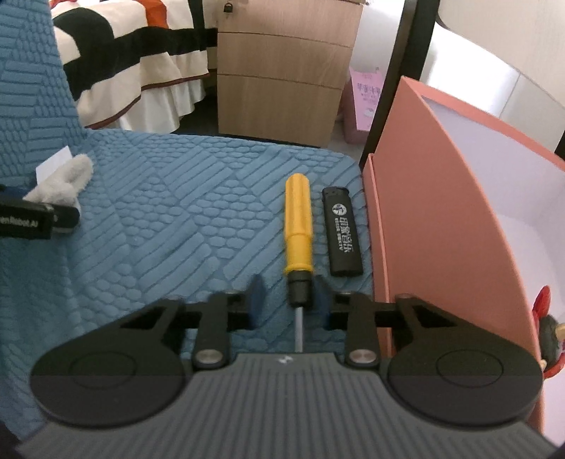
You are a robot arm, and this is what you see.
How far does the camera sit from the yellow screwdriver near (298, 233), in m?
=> Approximately 0.185 metres.
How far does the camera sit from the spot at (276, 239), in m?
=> Approximately 0.203 metres.
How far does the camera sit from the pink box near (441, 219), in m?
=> Approximately 0.107 metres.
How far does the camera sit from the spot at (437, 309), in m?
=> Approximately 0.075 metres.
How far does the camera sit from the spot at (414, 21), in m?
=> Approximately 0.154 metres.
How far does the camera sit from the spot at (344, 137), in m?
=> Approximately 1.002 metres.
